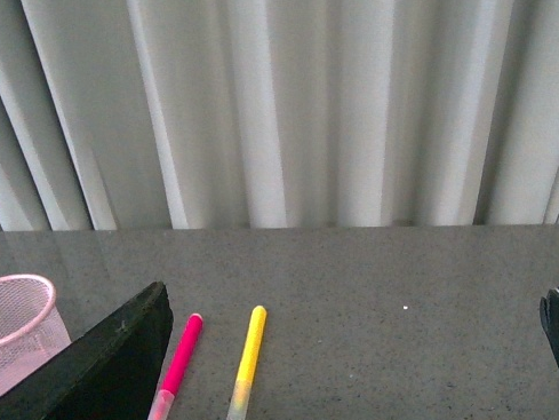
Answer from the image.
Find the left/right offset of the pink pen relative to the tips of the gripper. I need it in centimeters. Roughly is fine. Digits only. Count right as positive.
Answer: -14
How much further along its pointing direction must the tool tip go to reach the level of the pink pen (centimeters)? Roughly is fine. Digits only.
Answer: 19
